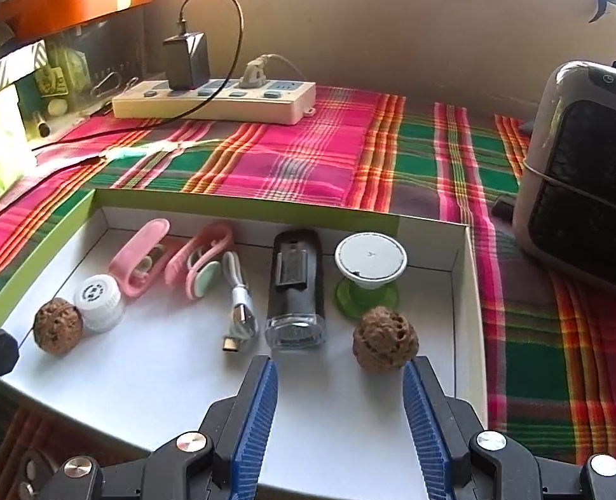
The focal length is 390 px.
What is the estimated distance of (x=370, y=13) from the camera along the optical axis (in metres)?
0.463

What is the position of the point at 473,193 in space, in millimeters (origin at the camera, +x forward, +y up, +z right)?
(288, 46, 130)

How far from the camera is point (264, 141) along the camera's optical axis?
1.160ft

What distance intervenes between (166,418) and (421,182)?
0.245m

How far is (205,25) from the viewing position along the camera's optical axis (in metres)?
0.536

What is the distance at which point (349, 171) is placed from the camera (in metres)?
0.310

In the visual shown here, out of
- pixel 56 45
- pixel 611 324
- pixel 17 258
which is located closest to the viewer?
pixel 611 324

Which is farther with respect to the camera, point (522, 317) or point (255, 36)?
point (255, 36)

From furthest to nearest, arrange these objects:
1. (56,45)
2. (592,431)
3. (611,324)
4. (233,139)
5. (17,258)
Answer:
(56,45) → (233,139) → (17,258) → (611,324) → (592,431)

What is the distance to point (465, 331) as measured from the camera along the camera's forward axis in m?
0.166

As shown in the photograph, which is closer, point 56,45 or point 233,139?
point 233,139

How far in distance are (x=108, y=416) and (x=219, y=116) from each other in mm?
332

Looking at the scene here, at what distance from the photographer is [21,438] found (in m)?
0.140

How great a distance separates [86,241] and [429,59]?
469 mm

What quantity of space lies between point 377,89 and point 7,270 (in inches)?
19.65

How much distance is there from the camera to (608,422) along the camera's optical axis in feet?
0.448

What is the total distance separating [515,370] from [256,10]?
570mm

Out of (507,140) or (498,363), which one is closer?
(498,363)

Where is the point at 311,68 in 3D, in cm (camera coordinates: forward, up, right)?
(53.5, 26.7, 0.2)

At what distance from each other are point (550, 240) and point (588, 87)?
9.4 cm

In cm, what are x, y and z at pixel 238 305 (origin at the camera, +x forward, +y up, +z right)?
(18.0, -2.6, -3.3)

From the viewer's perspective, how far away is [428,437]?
78 mm

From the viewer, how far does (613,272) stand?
7.12 inches
